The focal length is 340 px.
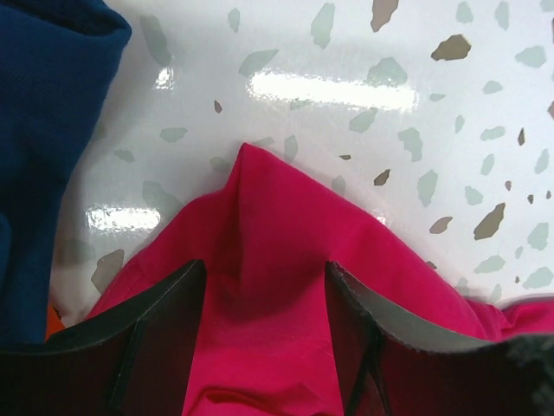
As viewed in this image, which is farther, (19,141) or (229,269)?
(229,269)

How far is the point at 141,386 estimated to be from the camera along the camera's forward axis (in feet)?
0.26

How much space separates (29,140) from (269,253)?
0.10 meters

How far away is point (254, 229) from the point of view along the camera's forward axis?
153 mm

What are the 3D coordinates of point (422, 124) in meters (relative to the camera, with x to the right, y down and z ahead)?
(0.069, -0.043, 0.166)

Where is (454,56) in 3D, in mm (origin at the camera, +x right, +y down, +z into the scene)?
(81, -73, 157)

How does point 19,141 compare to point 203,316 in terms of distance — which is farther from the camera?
point 203,316

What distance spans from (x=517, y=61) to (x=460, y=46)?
0.03 m

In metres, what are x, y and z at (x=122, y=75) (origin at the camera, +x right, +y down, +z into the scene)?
(-0.065, -0.055, 0.136)

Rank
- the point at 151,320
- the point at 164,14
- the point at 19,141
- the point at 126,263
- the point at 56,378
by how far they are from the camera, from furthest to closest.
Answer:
the point at 126,263 → the point at 164,14 → the point at 19,141 → the point at 151,320 → the point at 56,378

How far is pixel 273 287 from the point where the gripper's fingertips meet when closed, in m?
0.02

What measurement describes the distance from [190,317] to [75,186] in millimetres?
80

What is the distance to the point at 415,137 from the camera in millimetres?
168

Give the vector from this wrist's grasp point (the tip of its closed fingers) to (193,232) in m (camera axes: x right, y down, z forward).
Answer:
(-0.033, -0.014, 0.006)

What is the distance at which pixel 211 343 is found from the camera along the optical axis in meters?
0.17

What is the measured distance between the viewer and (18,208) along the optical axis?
0.12m

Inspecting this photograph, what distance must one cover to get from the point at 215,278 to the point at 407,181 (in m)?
0.11

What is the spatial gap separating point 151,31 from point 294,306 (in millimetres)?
138

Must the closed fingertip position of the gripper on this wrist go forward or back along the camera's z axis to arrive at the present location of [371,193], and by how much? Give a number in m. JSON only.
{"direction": "forward", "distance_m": 0.026}

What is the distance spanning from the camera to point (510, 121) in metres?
0.17

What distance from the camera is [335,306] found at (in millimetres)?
122

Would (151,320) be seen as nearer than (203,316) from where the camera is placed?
Yes

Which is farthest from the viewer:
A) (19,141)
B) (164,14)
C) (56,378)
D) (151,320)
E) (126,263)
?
(126,263)

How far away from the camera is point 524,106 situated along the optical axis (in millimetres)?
173

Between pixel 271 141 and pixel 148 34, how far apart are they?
0.216ft

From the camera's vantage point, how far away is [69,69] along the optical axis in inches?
3.74

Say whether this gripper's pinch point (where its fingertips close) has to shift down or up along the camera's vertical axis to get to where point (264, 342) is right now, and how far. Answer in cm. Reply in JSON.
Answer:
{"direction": "down", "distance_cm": 4.5}
